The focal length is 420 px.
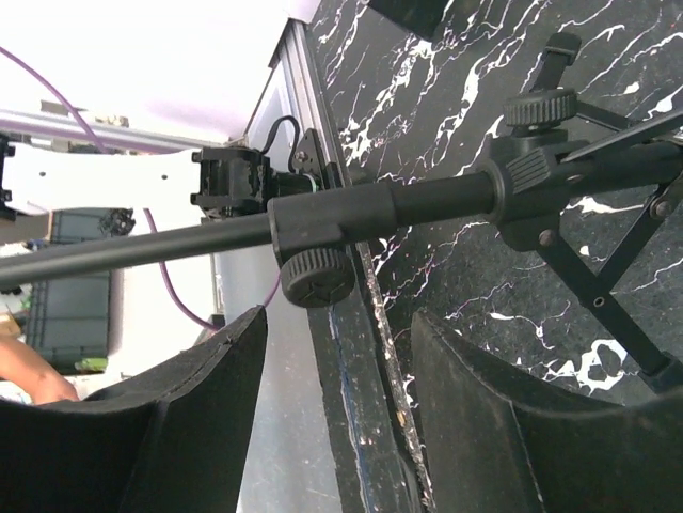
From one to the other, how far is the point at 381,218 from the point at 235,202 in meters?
0.347

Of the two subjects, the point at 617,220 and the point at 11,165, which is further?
the point at 11,165

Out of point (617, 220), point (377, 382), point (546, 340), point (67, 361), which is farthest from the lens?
point (67, 361)

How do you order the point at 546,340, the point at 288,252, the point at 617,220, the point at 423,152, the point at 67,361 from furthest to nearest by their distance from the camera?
the point at 67,361 > the point at 423,152 > the point at 546,340 > the point at 617,220 > the point at 288,252

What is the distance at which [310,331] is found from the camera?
54.2 centimetres

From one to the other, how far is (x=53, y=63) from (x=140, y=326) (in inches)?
66.83

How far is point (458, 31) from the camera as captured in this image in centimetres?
34.1

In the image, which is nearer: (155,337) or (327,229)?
(327,229)

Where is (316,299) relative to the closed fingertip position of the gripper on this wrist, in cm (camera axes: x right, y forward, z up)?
(-0.6, -2.5, 0.8)

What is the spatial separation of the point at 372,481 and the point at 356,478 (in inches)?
1.02

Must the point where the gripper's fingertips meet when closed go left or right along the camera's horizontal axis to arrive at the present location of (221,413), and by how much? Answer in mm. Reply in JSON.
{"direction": "left", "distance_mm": 26}

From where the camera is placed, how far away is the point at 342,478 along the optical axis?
18.06 inches

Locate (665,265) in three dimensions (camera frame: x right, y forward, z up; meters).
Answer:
(0.163, 0.208, -0.002)

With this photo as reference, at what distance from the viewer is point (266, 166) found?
1.599ft

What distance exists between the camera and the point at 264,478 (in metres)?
0.654

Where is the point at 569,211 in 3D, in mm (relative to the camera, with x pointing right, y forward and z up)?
(138, 252, 30)

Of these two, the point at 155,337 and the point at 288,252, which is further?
the point at 155,337

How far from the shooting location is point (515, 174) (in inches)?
5.03

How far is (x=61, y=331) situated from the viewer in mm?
1945

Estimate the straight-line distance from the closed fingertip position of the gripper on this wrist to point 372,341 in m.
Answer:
0.292

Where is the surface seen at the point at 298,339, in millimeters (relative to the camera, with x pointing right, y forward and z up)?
(-60, 573, -107)

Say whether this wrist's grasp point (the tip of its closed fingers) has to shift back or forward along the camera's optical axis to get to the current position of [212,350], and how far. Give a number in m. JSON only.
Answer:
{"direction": "back", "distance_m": 0.048}

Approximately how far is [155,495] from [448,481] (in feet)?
0.211

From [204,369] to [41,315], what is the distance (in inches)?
91.31

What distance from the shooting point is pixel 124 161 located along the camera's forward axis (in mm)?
439

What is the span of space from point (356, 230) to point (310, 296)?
0.079 feet

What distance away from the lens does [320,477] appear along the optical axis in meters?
0.499
